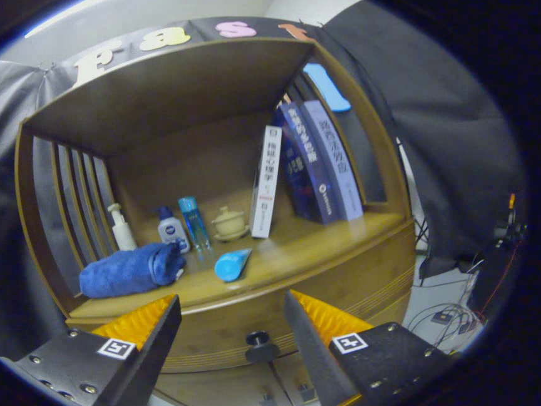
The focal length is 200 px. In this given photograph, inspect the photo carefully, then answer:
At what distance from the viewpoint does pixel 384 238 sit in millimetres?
245

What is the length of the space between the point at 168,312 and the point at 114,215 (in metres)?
0.404

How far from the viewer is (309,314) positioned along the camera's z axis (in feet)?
0.355

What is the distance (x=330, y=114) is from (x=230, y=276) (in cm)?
36.0

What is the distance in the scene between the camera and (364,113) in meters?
0.270

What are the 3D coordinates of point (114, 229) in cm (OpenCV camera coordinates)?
(-35.7, 6.5, 37.0)

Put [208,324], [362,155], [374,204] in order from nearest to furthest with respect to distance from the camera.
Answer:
[208,324] → [374,204] → [362,155]

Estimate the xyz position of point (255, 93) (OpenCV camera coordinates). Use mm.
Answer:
(-22, -317, 446)

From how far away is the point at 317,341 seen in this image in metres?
0.076

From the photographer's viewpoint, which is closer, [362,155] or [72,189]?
[72,189]

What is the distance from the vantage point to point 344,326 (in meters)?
0.088

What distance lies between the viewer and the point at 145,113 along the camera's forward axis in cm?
34.8

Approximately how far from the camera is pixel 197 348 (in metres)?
0.179

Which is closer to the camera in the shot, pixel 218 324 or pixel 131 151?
pixel 218 324

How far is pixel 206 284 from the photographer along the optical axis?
0.228 metres

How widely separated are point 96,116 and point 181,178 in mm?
301

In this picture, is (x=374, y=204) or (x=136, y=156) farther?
(x=136, y=156)

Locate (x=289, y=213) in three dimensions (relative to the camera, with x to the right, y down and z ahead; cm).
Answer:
(5.3, 3.4, 56.2)

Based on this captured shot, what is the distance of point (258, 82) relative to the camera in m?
0.394

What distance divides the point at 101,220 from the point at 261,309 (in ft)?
1.363

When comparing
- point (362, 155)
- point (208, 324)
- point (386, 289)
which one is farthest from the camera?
point (362, 155)

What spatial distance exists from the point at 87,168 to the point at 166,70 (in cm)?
34.6

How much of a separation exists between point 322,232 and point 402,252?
0.465 ft
